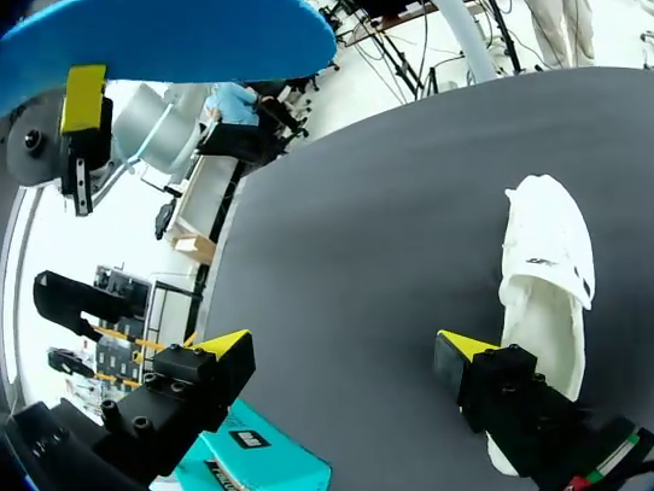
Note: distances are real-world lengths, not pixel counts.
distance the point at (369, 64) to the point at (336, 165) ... 2.25 metres.
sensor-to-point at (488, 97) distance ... 0.32 metres.
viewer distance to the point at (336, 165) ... 0.54 metres.
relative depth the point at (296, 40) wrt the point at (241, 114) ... -1.74 metres.
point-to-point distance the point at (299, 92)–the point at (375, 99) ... 1.71 metres.
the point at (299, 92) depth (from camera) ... 3.09 metres.
